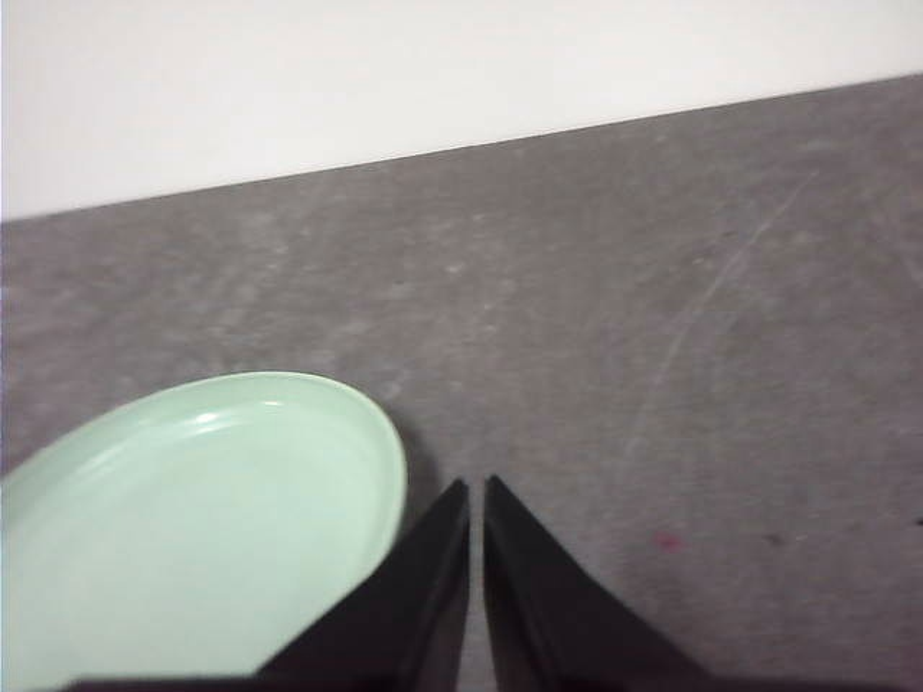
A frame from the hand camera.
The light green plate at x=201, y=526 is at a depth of 11.4 in.
